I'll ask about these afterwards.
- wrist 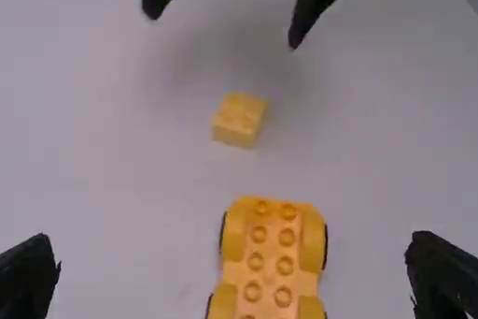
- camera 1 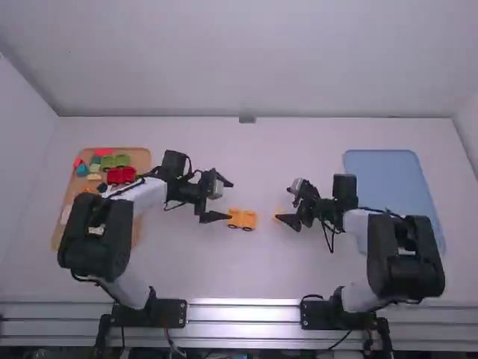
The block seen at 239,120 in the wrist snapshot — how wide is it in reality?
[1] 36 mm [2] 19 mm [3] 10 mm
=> [1] 36 mm
